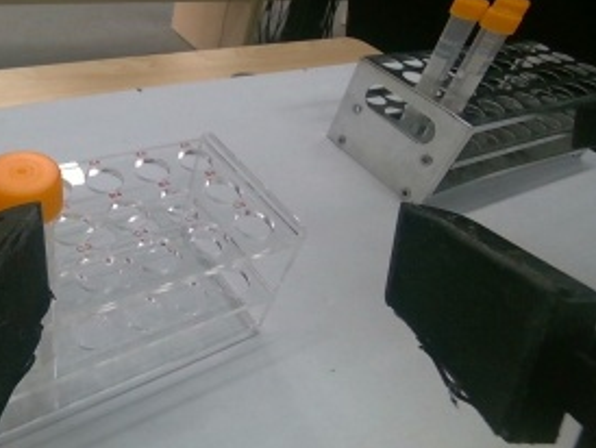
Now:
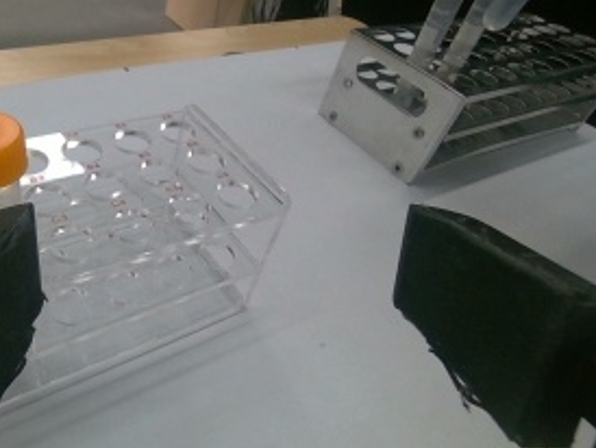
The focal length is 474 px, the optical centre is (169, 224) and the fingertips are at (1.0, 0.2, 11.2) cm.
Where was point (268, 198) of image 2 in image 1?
[284, 229]
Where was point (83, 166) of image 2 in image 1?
[105, 194]
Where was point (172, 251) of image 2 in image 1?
[190, 279]
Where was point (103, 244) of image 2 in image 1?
[123, 271]
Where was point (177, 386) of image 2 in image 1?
[192, 409]
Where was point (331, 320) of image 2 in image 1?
[341, 345]
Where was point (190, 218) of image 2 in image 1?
[208, 248]
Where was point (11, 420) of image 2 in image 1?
[32, 441]
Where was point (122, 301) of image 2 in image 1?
[141, 326]
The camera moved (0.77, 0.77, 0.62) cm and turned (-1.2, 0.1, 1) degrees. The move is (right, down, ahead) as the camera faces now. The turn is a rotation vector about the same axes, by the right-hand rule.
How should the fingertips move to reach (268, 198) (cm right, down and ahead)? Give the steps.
Same point in image 1: (284, 229)
Lens distortion: small
Corrected for the turn = (284, 229) rotated by (1.2, -0.1, -1) degrees = (283, 217)
Disparity in y = 217 − 198 = 19 px
Pixels from centre = 217 − 224 = -7 px
Depth = (focal length × move down − pixels from centre × move ahead) ÷ disparity = (474 × 0.77 − (-7) × 0.62) ÷ 19 = (364.98 − (-4.34)) ÷ 19 = 369.32 ÷ 19 = 19.4 cm
Right of the camera = (x − centre x) × depth ÷ focal length = (268 − 169) × 19.4 ÷ 474 = 4.1 cm
Down from the camera = (y − centre y) × depth ÷ focal length = (198 − 224) × 19.4 ÷ 474 = -1.1 cm
From the fingertips = (right, down, depth) − fingertips = (4.1, -1.1, 19.4) − (1.0, 0.2, 11.2) = (3.1, -1.3, 8.2) cm
Between the fingers? no
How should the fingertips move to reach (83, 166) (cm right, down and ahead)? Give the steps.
Same point in image 1: (105, 194)
Lens distortion: small
Corrected for the turn = (105, 194) rotated by (1.2, -0.1, -1) degrees = (103, 185)
Disparity in x = 103 − 83 = 20 px
Pixels from centre = 103 − 169 = -66 px
Depth = (focal length × move right − pixels from centre × move ahead) ÷ disparity = (474 × 0.77 − (-66) × 0.62) ÷ 20 = (364.98 − (-40.92)) ÷ 20 = 405.9 ÷ 20 = 20.3 cm
Right of the camera = (x − centre x) × depth ÷ focal length = (83 − 169) × 20.3 ÷ 474 = -3.7 cm
Down from the camera = (y − centre y) × depth ÷ focal length = (166 − 224) × 20.3 ÷ 474 = -2.5 cm
From the fingertips = (right, down, depth) − fingertips = (-3.7, -2.5, 20.3) − (1.0, 0.2, 11.2) = (-4.7, -2.7, 9.1) cm
Between the fingers? no
